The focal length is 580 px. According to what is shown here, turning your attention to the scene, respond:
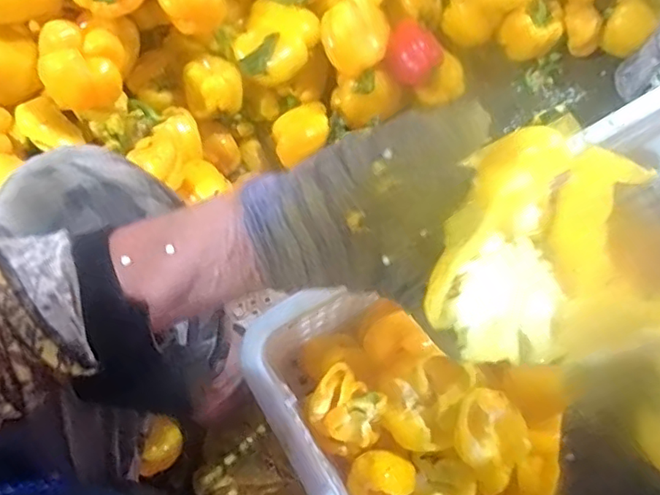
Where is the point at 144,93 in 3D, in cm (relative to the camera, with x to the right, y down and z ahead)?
(-22.4, -18.0, 72.9)

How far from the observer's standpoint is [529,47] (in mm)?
798

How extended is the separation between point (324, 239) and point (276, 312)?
176 millimetres

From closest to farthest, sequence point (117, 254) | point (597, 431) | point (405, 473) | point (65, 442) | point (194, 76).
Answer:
point (597, 431) → point (117, 254) → point (65, 442) → point (405, 473) → point (194, 76)

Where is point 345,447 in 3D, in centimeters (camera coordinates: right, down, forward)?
(1.6, 20.7, 57.6)

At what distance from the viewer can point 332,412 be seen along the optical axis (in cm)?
55.0

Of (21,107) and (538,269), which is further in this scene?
(21,107)

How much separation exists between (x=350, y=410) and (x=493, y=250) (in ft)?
1.109

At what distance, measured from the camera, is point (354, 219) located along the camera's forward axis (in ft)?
0.880

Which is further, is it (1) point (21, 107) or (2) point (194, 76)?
(2) point (194, 76)

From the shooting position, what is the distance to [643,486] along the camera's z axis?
0.192 metres

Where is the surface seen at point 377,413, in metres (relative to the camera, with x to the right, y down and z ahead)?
(0.046, 0.161, 0.540)

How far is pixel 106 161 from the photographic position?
0.358m

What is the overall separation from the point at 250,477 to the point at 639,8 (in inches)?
30.29

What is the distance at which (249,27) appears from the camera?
73.4 centimetres

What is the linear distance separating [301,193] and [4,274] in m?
0.147

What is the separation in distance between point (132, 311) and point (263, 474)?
454 millimetres

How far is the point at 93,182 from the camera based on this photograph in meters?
0.336

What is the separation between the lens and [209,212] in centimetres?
29.1

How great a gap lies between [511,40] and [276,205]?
63.8 centimetres

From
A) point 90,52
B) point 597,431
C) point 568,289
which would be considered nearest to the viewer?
point 597,431

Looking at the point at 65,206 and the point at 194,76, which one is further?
the point at 194,76

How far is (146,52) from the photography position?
29.24 inches
